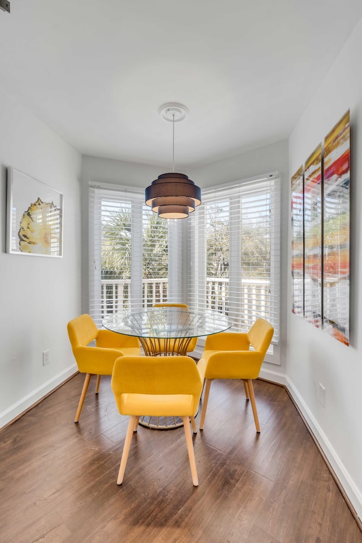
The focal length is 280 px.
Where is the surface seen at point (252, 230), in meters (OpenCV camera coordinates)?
(0.84, -0.48, 3.26)

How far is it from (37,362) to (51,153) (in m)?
2.08

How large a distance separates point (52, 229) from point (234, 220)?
206 cm

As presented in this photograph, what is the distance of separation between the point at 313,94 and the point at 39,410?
3501 mm

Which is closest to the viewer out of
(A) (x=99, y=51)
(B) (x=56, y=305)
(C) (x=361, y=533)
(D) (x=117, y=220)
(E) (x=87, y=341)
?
(C) (x=361, y=533)

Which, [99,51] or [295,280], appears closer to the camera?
[99,51]

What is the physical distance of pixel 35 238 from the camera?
258 centimetres

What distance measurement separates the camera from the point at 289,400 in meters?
2.67

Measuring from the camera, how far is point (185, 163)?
3762mm

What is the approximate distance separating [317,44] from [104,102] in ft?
5.24

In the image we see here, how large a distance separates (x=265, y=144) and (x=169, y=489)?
10.6 ft

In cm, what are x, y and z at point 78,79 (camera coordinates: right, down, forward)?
(-75, -140, 204)

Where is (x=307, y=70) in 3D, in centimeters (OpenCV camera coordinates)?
(88, -140, 194)

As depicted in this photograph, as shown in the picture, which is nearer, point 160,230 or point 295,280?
point 295,280

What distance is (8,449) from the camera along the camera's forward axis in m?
1.93

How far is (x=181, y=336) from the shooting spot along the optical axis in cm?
193

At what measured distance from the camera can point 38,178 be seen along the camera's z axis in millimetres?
2670

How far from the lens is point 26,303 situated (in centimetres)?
250

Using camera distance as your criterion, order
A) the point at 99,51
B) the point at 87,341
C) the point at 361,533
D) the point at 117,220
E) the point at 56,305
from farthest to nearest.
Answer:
1. the point at 117,220
2. the point at 56,305
3. the point at 87,341
4. the point at 99,51
5. the point at 361,533

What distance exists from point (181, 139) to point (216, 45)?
133 cm

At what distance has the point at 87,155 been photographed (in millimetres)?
3482

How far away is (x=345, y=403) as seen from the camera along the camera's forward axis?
5.46 feet

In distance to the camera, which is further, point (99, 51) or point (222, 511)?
point (99, 51)
